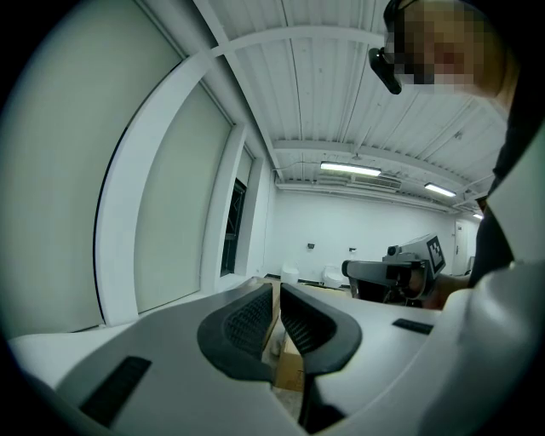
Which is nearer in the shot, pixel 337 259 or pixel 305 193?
pixel 337 259

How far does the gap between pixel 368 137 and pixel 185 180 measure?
102.39 inches

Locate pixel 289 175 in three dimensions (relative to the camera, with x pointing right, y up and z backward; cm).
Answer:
(42.5, 122.1, -347.7)

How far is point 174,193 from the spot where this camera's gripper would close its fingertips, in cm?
121.1

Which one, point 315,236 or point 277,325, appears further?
point 315,236

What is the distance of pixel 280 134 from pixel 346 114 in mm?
1119

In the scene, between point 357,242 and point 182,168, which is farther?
point 357,242

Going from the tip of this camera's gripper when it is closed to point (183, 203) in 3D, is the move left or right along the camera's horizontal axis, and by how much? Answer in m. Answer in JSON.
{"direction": "left", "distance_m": 0.835}

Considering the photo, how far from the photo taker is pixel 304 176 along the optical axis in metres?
3.390

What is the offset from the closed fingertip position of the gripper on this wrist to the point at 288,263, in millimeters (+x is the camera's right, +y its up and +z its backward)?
(374, -1131, -3205)

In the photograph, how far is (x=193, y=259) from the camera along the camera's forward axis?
119.6 cm

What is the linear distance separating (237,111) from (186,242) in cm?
162.5

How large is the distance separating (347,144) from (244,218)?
2230mm

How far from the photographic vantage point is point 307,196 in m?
3.479

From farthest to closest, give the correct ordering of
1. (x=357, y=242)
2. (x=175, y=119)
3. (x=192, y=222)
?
1. (x=357, y=242)
2. (x=192, y=222)
3. (x=175, y=119)

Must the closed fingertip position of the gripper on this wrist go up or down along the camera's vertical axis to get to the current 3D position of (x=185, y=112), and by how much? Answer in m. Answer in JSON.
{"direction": "up", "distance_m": 1.004}

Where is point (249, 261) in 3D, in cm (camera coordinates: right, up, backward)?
(-43.2, -75.2, -222.9)

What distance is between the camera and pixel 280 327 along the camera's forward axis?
1.355 metres

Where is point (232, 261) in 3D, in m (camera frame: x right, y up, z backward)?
(-0.720, -0.749, -2.139)

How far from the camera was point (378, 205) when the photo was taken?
3025 mm

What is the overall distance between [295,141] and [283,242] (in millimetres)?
2418

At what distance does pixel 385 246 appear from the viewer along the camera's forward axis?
2.831 m

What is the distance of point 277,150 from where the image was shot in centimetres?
215.8

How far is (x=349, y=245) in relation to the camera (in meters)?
3.065

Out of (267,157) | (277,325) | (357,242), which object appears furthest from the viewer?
(357,242)

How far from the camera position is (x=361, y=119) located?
1344 mm

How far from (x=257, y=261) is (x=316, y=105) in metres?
2.874
